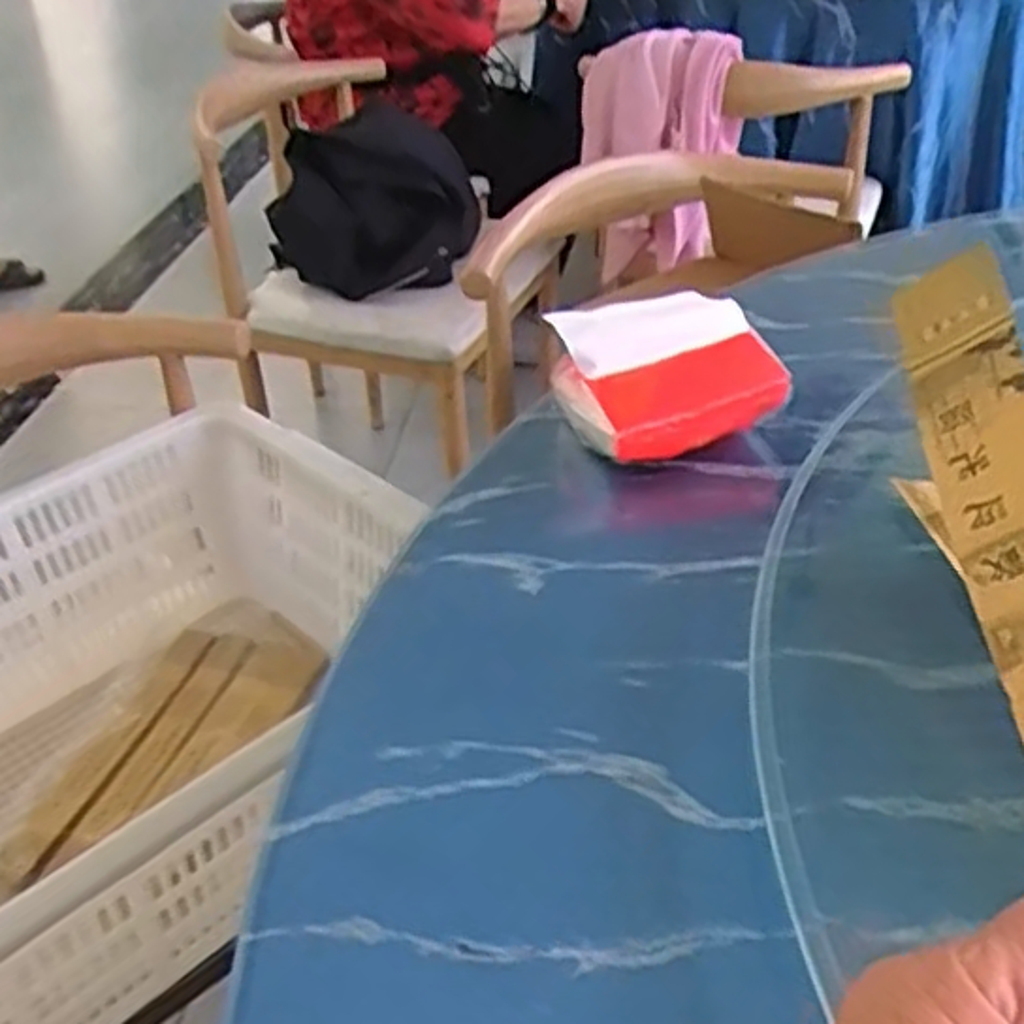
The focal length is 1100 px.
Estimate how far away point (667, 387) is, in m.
0.607
